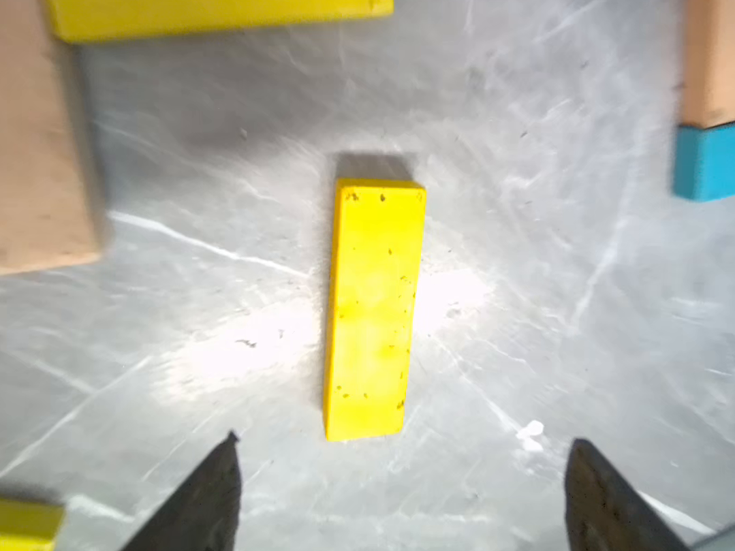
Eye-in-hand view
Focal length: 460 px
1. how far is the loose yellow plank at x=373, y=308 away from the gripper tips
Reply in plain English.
The fingertips are 2.7 inches from the loose yellow plank at x=373, y=308.
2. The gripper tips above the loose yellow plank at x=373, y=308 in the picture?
No.
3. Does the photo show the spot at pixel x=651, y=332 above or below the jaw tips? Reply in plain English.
In the photo, the spot at pixel x=651, y=332 is above the jaw tips.
